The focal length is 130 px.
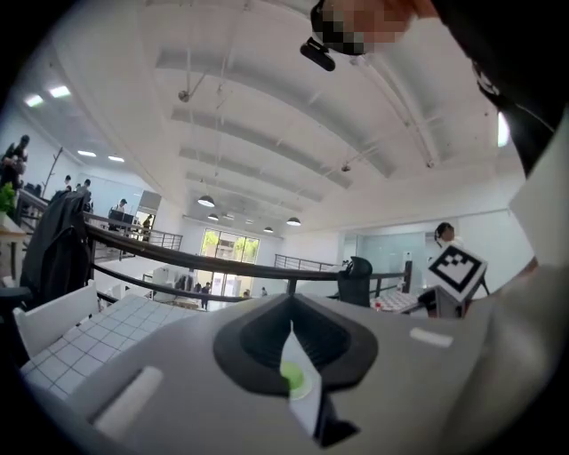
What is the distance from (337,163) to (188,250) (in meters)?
6.57

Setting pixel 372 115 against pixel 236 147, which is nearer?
pixel 372 115

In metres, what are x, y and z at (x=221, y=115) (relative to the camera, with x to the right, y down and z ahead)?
(-1.423, -2.456, 2.227)

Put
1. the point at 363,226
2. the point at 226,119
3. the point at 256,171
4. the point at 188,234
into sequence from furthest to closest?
the point at 188,234
the point at 256,171
the point at 363,226
the point at 226,119

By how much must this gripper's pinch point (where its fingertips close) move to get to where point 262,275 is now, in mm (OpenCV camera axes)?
(-168, 250, 723)

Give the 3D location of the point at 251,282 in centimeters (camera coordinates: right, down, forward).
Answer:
(-152.9, 227.3, 531.9)

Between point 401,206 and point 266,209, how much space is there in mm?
5085

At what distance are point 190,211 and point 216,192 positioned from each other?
1510mm

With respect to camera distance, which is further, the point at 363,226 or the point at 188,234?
the point at 188,234

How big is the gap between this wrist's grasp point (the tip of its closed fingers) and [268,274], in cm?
78.9

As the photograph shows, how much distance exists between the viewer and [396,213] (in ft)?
9.38

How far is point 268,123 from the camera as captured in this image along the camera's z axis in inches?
98.79

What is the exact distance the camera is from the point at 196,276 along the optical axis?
4.77 metres

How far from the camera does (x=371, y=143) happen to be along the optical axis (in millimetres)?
2378

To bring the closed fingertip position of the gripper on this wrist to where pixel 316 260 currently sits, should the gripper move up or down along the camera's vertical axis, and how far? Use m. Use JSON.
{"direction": "down", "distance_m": 1.207}

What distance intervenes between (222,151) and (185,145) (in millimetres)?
1173

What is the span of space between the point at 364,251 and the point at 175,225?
793.4cm

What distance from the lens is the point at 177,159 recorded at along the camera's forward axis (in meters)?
3.26

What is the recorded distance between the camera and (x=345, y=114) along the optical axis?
1932mm

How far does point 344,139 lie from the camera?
2.29 metres

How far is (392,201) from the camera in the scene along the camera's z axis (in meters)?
2.99

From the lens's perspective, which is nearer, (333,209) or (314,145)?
(314,145)

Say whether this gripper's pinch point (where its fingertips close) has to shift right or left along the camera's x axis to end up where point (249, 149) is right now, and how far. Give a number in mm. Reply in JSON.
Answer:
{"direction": "left", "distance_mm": 1046}

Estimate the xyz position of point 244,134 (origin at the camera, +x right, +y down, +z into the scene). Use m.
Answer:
(-1.019, -2.243, 2.756)

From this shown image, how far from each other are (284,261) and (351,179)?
13.510 feet

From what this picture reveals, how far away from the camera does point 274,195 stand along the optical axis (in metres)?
5.32

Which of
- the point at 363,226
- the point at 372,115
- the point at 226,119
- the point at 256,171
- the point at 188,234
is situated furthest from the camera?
the point at 188,234
